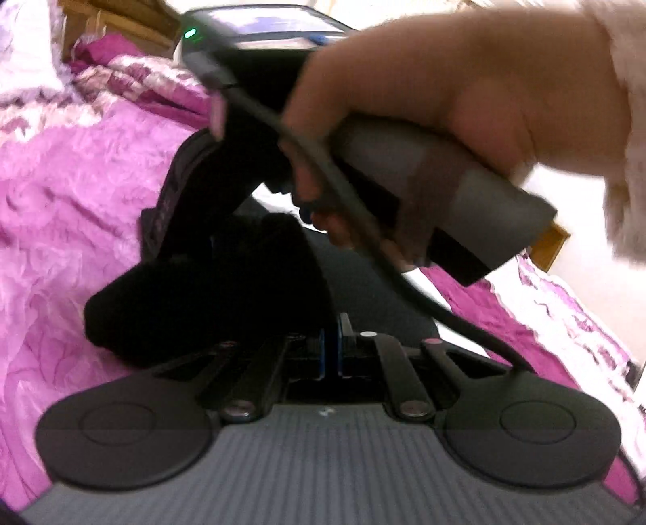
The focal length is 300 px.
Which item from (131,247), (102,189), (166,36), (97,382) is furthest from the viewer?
(166,36)

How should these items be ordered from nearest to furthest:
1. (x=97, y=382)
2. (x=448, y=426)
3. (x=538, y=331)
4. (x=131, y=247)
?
(x=448, y=426), (x=97, y=382), (x=131, y=247), (x=538, y=331)

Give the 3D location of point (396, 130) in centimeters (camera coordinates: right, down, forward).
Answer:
(2.2, -3.7, 8.8)

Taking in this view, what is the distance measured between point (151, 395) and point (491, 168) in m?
0.109

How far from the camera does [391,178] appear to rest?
0.090 m

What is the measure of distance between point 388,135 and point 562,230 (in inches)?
100.86

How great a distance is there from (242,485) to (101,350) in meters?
0.144

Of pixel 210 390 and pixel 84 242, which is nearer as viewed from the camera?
pixel 210 390

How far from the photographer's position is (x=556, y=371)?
33.8 centimetres

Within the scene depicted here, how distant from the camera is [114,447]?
38mm

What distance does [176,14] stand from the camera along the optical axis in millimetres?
1197

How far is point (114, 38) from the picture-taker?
651 mm

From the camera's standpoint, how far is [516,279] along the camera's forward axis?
0.630 metres

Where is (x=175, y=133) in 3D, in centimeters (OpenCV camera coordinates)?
(-33.1, -25.2, 55.8)

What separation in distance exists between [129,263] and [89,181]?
0.555 feet

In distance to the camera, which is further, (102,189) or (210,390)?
(102,189)

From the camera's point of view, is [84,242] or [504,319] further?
[504,319]

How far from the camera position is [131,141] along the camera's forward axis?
0.420 m

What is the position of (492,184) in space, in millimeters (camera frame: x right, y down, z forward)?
(46, -18, 74)

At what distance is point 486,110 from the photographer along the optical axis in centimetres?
6.7

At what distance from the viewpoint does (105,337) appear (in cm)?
12.2

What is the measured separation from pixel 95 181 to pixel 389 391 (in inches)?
15.11

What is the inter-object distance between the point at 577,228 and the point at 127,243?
2669mm
